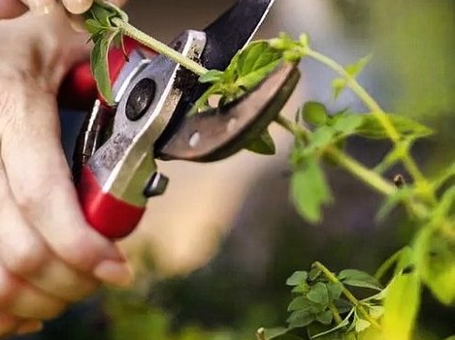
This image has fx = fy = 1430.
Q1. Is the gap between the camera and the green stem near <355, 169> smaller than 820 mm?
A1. Yes.

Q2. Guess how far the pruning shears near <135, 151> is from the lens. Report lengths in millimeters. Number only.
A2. 491

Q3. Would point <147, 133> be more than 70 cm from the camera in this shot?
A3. No.

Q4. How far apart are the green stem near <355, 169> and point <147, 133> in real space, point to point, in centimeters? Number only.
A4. 9.1

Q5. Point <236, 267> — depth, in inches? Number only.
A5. 27.0

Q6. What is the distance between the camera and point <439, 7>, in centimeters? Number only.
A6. 65.7

